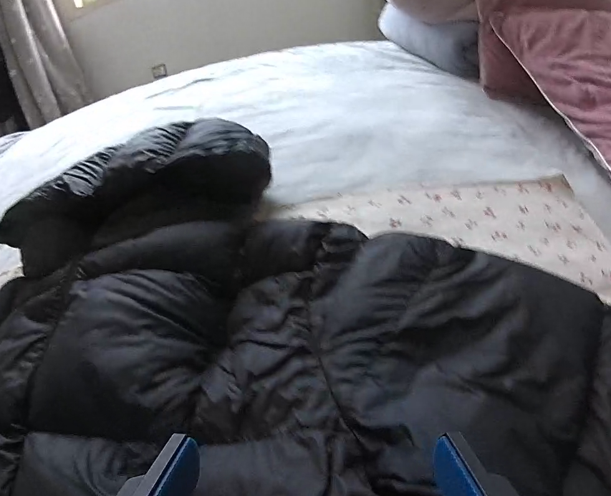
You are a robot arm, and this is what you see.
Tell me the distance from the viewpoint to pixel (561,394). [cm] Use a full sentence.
Pixel (561,394) lies at roughly 17.1 centimeters from the camera.

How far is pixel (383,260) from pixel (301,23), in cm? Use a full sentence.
The direct distance between pixel (383,260) and pixel (301,23) works out to 229.1 centimeters.

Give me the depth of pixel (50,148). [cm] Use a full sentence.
Measured from the camera, pixel (50,148) is 96.1 centimeters away.

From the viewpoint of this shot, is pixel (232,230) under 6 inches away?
no

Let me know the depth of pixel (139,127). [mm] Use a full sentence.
The camera sees pixel (139,127) at a depth of 854 millimeters.

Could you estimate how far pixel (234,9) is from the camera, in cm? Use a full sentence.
Seen from the camera, pixel (234,9) lies at a depth of 196.6 centimeters.

